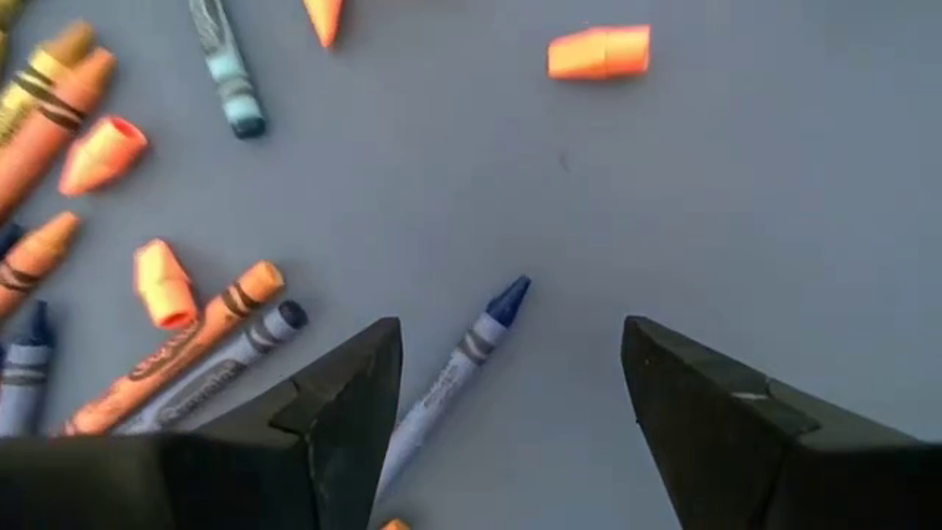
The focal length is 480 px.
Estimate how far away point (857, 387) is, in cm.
12.0
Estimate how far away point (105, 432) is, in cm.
13.1
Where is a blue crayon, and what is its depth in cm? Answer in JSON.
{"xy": [482, 339], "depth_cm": 12.6}
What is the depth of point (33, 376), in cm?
13.1
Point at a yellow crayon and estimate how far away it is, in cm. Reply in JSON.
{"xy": [61, 52], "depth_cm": 12.8}
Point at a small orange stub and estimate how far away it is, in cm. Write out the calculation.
Pixel: (599, 53)
Endpoints: (547, 55), (647, 51)
Apparent size = √((647 − 547)² + (55 − 51)²) = 100 px
Real size ≈ 2.4 cm
Depth = focal length × real size ÷ apparent size = 480 × 2.4 ÷ 100 = 11.5 cm
